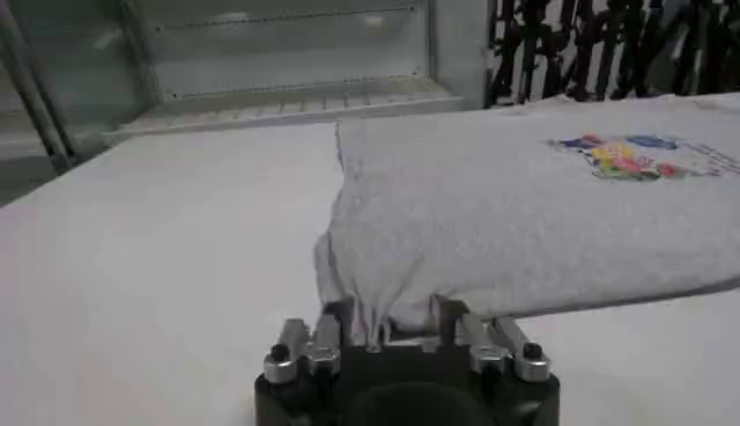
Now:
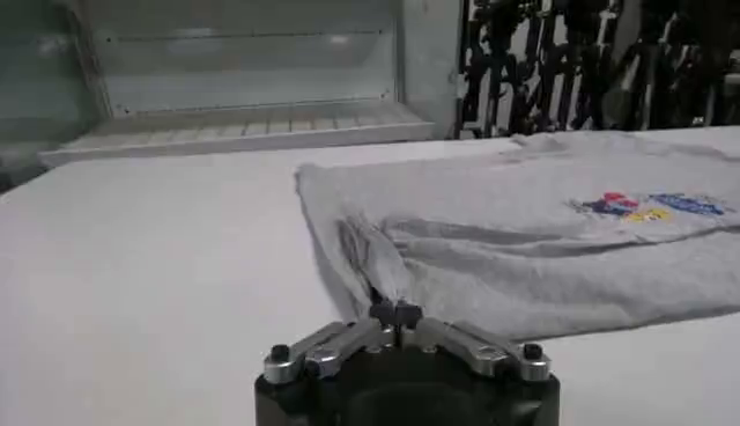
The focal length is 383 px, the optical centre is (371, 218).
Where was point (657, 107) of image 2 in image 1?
[707, 74]
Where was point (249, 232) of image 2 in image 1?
[284, 190]
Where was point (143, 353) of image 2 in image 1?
[200, 276]
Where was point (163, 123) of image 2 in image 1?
[207, 105]
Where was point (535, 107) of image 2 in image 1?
[572, 78]
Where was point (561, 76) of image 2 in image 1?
[600, 45]
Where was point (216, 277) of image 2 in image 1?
[257, 223]
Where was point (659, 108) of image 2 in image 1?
[710, 75]
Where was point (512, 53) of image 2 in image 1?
[547, 24]
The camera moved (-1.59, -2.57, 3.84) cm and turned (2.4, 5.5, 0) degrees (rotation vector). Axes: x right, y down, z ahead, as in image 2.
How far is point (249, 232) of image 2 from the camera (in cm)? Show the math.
Same point in image 1: (284, 190)
Lens distortion: small
Without the rotation = (284, 190) rotated by (-2.4, -5.5, 0) degrees = (245, 206)
Parallax in y = 206 - 232 = -26 px
Pixels from centre = 206 - 218 = -12 px
Depth = (focal length * move down - pixels from centre * move ahead) / parallax = (383 * (-2.57) - (-12) * 3.84) / (-26) = (-984.31 - (-46.08)) / (-26) = -938.23 / (-26) = 36.1 cm
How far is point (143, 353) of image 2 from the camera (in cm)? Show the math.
Same point in image 1: (200, 276)
Lens distortion: small
Without the rotation = (200, 276) rotated by (-2.4, -5.5, 0) degrees = (152, 296)
Parallax in y = 296 - 353 = -57 px
Pixels from centre = 296 - 218 = 78 px
Depth = (focal length * move down - pixels from centre * move ahead) / parallax = (383 * (-2.57) - 78 * 3.84) / (-57) = (-984.31 - 299.52) / (-57) = -1283.83 / (-57) = 22.5 cm
